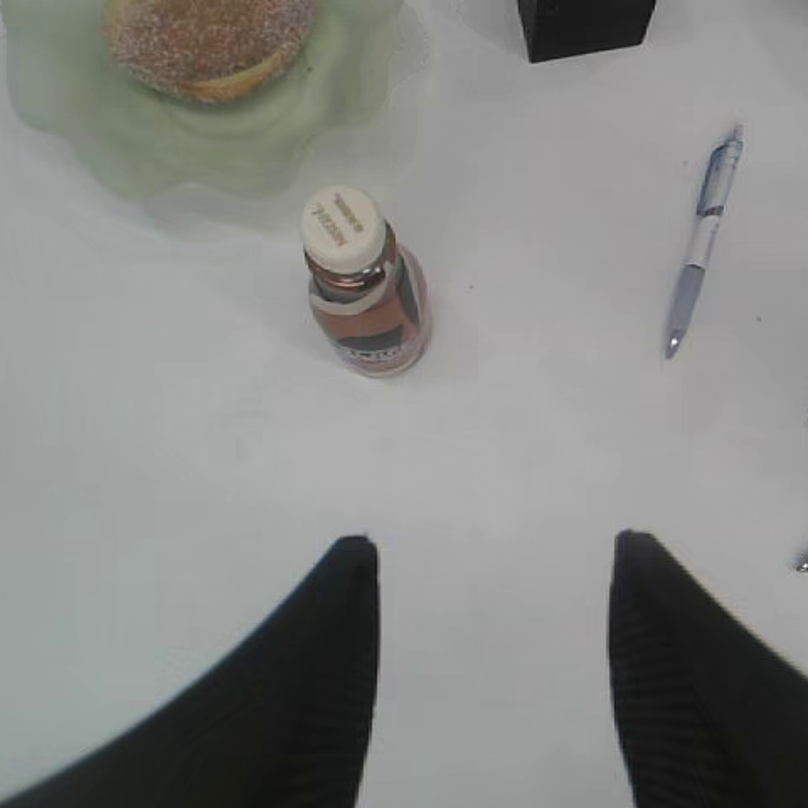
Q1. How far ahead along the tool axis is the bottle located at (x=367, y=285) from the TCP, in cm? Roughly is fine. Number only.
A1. 23

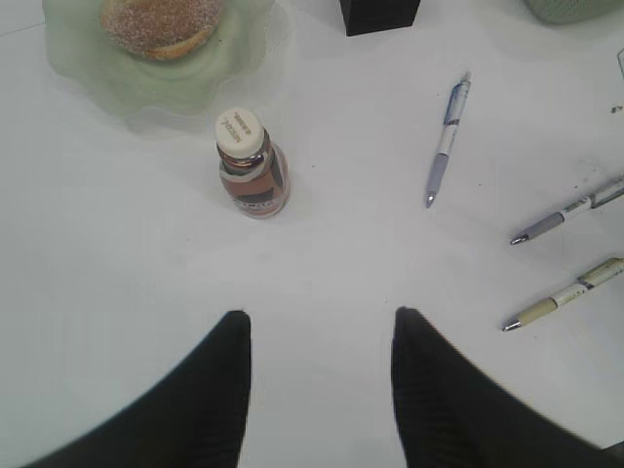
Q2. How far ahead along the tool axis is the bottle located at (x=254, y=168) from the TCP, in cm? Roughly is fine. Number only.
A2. 24

